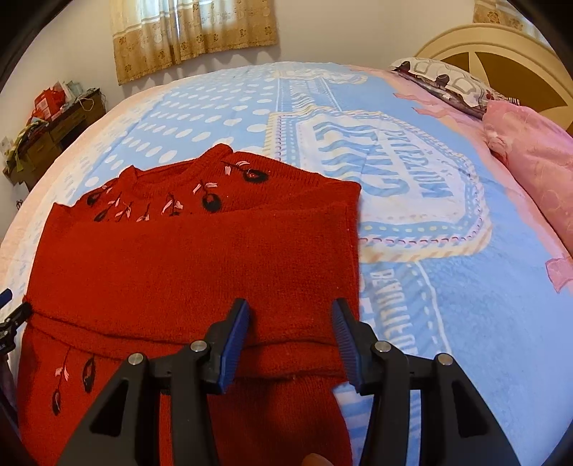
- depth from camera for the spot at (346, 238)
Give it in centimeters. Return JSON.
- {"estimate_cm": 14.0}
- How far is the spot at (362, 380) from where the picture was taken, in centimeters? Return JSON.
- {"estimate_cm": 6.0}
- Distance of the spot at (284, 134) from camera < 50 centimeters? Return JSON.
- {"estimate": true}
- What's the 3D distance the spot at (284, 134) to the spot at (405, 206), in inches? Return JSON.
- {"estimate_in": 7.4}
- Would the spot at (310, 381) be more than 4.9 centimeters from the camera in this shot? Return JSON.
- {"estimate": true}
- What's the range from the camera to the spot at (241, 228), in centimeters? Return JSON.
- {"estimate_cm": 15.4}
